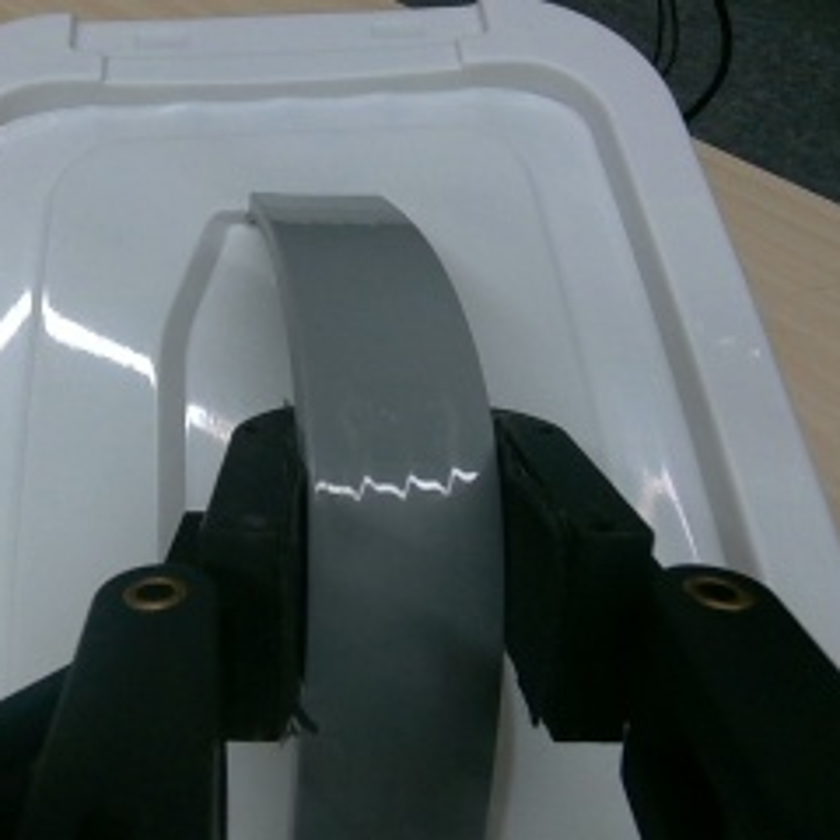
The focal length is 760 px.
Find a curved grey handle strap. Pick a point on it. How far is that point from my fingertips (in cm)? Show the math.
Where the fingertips would meet: pixel (387, 478), depth ≈ 11.2 cm
Curved grey handle strap: pixel (386, 376), depth ≈ 9.4 cm
Forward = object depth - fingertip depth = 9.4 - 11.2 = -1.8 cm
Right of the fingertips ≈ -0.1 cm
Down from the fingertips ≈ -1.4 cm
Distance = √(forward² + right² + down²) = √((-1.8)² + (-0.1)² + (-1.4)²) = 2.3 cm
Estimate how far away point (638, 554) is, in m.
0.07
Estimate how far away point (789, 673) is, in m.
0.06
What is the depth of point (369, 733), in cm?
8.5
